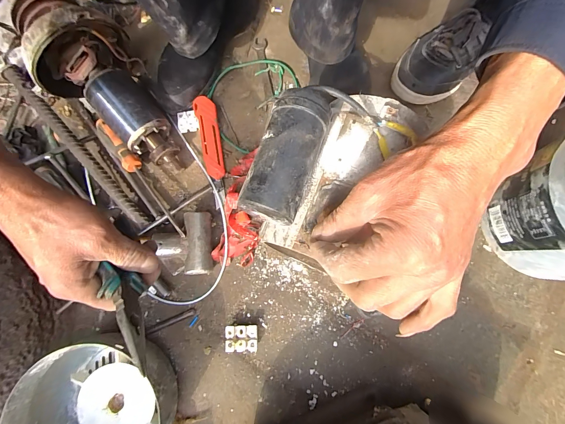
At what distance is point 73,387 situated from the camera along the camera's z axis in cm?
40.4

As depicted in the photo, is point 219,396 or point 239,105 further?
point 239,105

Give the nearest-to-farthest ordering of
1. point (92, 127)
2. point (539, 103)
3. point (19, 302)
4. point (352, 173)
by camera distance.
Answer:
point (539, 103) < point (352, 173) < point (19, 302) < point (92, 127)

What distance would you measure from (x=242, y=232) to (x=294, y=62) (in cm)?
32.7

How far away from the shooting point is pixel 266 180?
0.239 metres

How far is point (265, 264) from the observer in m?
0.437

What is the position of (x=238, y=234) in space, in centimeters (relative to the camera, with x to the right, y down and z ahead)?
(-6.9, 3.5, 44.5)

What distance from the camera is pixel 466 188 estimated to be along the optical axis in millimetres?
167

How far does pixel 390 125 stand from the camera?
0.281 meters

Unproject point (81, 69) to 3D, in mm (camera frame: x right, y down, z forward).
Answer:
(-296, -210, 421)

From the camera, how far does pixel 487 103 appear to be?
16.9 centimetres

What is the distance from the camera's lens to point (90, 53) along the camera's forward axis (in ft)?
1.366

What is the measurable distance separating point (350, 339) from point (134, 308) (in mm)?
294

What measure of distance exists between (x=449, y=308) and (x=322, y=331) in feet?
0.777

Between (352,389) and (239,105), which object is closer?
(352,389)

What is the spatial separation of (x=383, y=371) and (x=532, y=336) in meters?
0.219

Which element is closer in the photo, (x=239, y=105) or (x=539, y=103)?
(x=539, y=103)

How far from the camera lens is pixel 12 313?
0.364 metres

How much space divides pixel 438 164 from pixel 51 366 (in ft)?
1.600

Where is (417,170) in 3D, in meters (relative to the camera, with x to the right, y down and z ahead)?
(0.082, -0.025, 0.173)

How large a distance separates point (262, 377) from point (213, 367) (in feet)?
0.233

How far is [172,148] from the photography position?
44.5 cm

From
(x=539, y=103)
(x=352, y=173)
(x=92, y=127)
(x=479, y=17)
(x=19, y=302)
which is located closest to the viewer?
(x=539, y=103)
